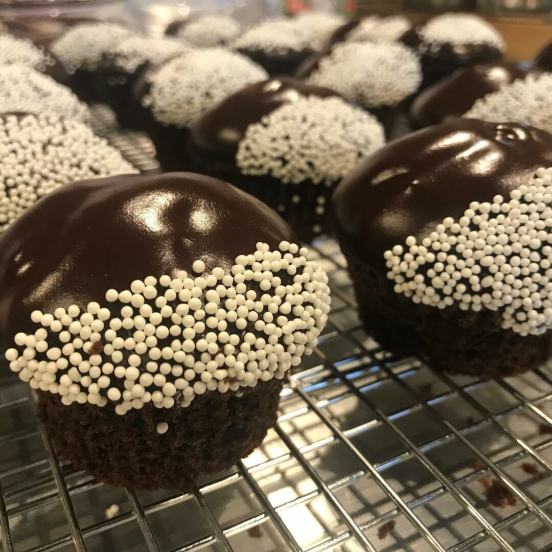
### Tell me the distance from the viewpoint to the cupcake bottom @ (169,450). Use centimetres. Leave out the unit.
22.8

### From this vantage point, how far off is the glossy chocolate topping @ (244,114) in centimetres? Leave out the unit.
31.7

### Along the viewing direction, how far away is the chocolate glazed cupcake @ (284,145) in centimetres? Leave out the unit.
30.6

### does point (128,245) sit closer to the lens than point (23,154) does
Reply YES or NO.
YES

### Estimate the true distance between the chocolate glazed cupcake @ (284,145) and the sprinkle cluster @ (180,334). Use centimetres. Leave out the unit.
10.9

